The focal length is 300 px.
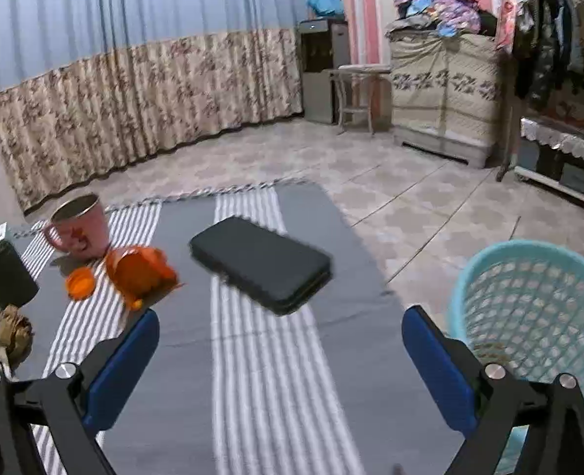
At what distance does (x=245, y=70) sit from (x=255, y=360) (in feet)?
9.043

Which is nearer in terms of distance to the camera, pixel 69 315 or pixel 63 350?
pixel 63 350

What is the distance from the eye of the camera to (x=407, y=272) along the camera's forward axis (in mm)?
986

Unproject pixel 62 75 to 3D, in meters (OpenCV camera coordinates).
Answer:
(-1.624, -1.122, 1.438)

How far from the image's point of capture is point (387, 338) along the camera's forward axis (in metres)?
0.229

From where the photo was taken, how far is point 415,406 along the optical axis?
174 millimetres

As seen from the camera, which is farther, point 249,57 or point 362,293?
point 249,57

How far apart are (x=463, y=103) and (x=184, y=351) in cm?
196.9

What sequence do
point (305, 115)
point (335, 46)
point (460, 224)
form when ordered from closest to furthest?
point (460, 224)
point (335, 46)
point (305, 115)

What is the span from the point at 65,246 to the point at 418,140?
211.0cm

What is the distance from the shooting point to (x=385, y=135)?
231.1 cm

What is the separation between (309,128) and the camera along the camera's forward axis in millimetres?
2590

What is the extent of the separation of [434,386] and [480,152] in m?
2.021

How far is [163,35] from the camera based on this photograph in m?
1.826

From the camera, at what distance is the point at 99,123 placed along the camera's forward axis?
1809mm

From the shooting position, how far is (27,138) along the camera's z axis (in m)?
1.453

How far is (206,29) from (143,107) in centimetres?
85.4

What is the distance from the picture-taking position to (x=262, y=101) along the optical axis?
8.702 ft

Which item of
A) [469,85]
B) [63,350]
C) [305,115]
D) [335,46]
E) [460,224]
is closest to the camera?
[63,350]

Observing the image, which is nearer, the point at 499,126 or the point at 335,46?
the point at 499,126

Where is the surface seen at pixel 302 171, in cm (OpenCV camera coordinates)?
(6.2, -38.7, 175.1)

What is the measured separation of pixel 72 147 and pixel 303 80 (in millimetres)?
2163

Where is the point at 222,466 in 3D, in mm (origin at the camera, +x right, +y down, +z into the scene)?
(-41, 146, 147)
